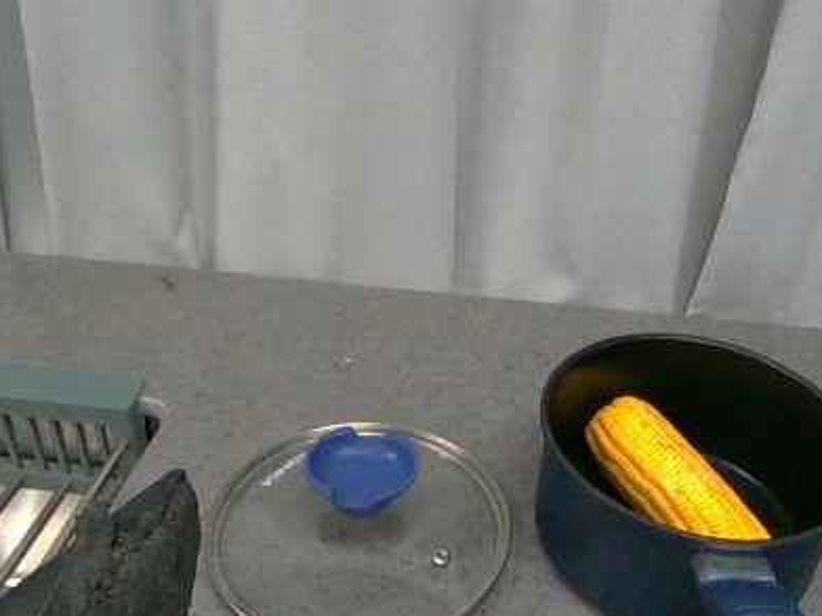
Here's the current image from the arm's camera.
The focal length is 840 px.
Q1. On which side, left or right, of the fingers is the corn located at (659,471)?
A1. right

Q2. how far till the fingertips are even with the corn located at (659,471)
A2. approx. 0.276 m

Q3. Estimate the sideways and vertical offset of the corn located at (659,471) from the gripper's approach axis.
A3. 0.095 m to the right, 0.213 m down

